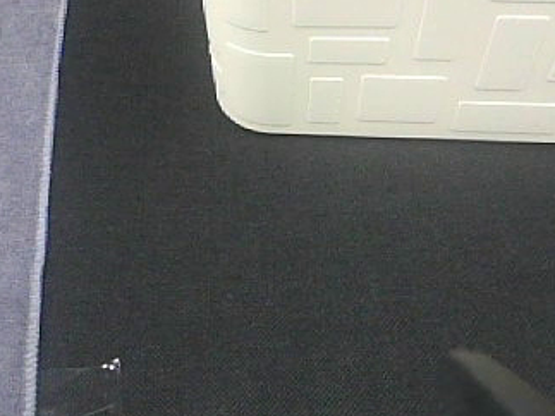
**Camera distance of the point at 150,317?**
37 cm or so.

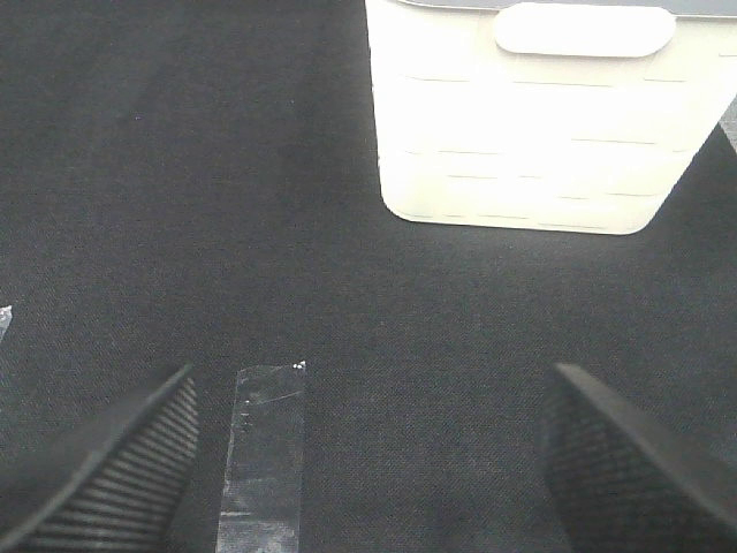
**Camera distance of the point at 287,320?**
39 cm or so.

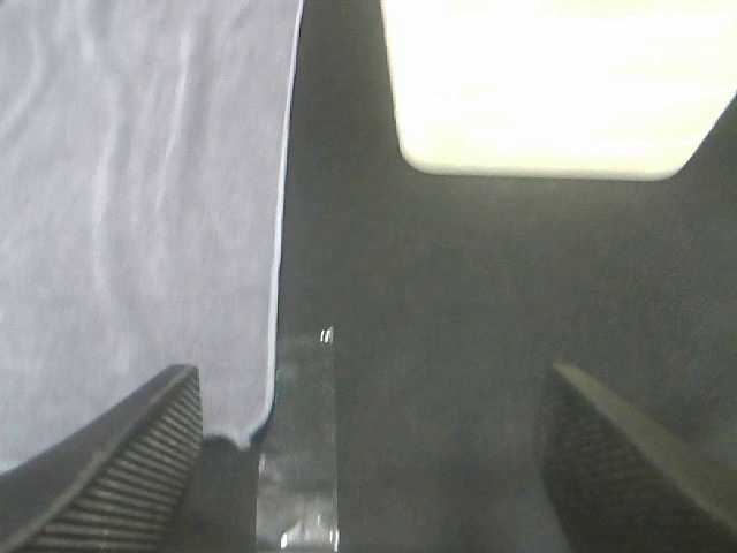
**Camera distance of the point at 175,228?**
40 cm or so.

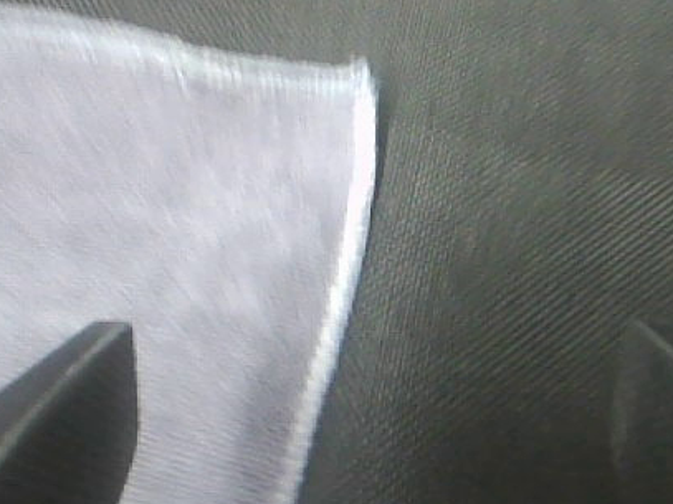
**Camera distance of the point at 243,83?**
19 cm or so.

